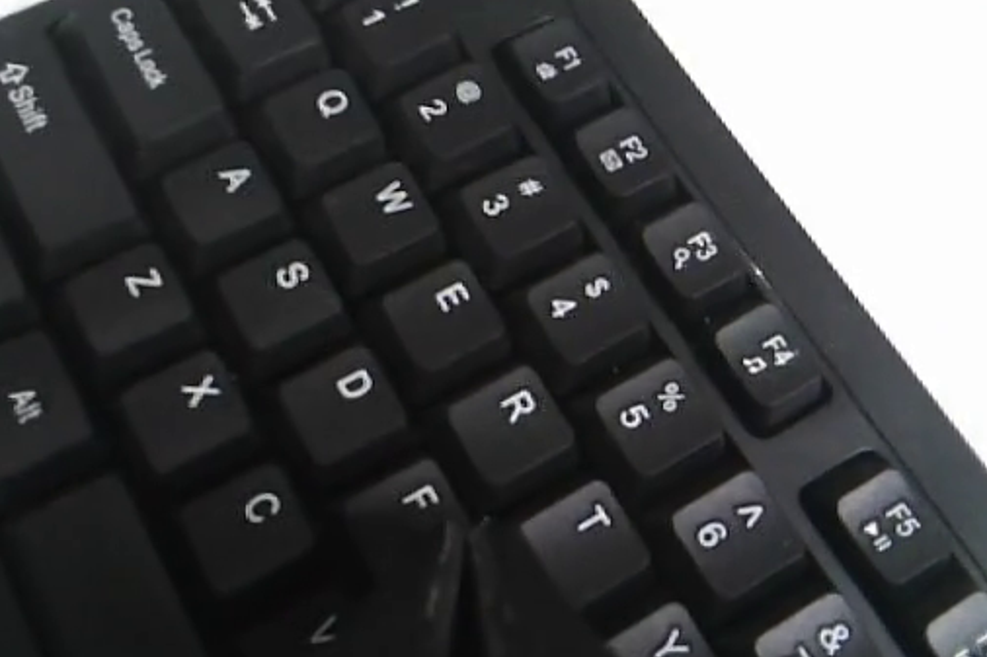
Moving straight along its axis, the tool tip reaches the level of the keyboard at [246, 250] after thirty-nine millimetres.
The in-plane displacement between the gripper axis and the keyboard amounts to thirty-one millimetres left and forty-one millimetres up.
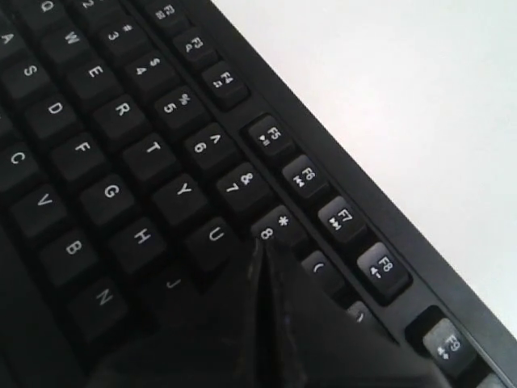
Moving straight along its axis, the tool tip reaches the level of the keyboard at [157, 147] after thirty-two millimetres.
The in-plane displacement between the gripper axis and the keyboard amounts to thirty-six millimetres left and thirty-five millimetres up.
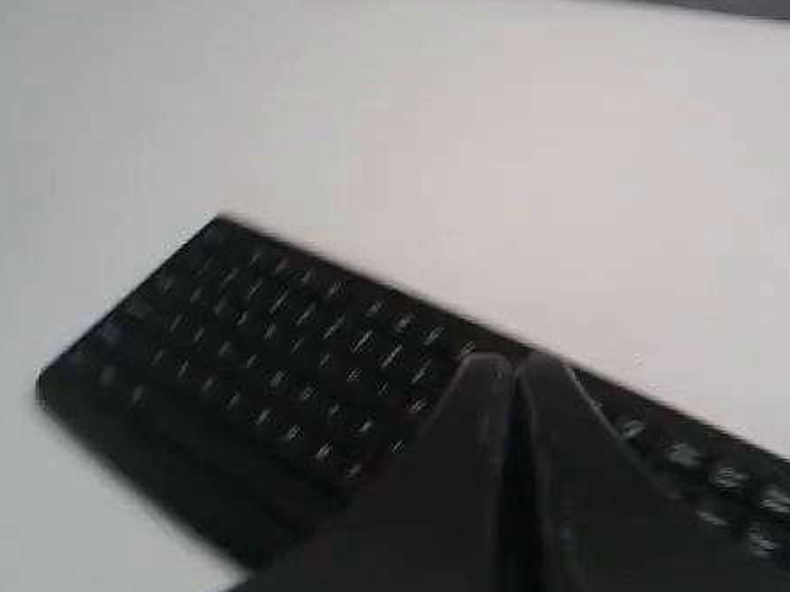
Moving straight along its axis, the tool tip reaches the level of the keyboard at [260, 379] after two hundred seventy-three millimetres.
